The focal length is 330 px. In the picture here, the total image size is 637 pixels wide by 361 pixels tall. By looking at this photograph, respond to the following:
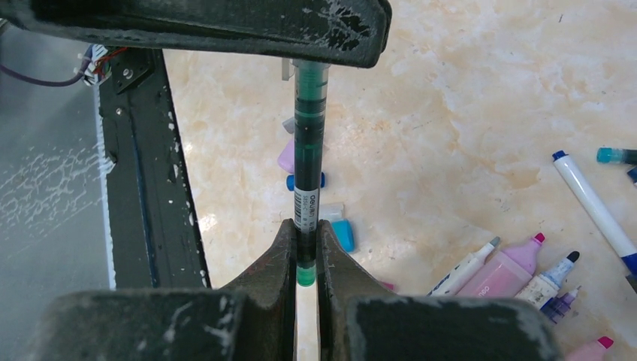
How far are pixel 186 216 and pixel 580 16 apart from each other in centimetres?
38.2

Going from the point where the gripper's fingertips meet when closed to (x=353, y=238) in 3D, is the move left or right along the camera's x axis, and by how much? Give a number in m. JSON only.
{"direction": "right", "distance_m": 0.032}

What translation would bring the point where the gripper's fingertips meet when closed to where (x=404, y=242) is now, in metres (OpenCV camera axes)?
(0.069, 0.025, 0.098)

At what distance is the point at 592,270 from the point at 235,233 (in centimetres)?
27.4

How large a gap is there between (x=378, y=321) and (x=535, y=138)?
248mm

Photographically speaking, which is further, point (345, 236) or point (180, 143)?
point (180, 143)

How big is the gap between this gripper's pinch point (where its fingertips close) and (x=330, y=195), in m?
0.13

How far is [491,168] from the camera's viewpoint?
9.22 inches

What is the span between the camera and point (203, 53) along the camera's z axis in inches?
15.80

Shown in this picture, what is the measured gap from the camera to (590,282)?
196mm

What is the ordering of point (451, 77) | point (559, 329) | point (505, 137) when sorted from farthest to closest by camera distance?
1. point (451, 77)
2. point (505, 137)
3. point (559, 329)

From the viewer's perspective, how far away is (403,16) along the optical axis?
0.972ft

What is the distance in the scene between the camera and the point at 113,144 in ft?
1.37

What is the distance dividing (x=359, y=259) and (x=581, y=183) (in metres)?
0.16

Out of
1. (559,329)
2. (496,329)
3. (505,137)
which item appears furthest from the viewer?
(505,137)

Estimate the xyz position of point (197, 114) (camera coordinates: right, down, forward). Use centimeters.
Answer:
(-14.1, -7.9, 37.8)

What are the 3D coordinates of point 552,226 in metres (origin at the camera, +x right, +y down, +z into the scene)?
(0.153, 0.029, 0.210)

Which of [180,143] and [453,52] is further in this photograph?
[180,143]

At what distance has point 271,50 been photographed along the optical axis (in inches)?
2.95

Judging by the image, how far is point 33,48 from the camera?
59.6 cm

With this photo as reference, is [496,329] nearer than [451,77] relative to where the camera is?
Yes

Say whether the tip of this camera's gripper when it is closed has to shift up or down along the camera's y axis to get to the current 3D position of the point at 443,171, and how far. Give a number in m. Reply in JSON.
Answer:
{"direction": "up", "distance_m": 0.029}

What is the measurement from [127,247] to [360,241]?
26.9 cm

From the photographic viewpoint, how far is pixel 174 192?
1.176 feet

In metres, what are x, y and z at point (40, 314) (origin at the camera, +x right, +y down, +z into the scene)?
(-0.339, 0.160, 0.390)

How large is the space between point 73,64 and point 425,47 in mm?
550

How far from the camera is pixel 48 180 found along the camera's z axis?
0.46 meters
